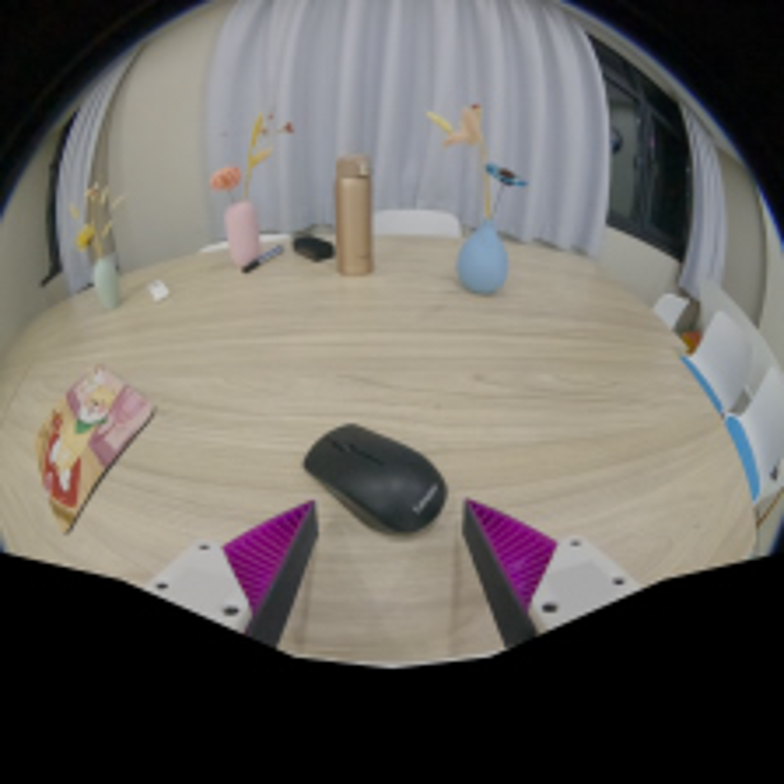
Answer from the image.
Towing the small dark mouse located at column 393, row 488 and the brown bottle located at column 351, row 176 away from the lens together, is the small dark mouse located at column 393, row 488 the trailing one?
yes

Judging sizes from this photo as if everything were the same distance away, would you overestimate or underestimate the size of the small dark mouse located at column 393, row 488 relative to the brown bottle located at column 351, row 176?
overestimate

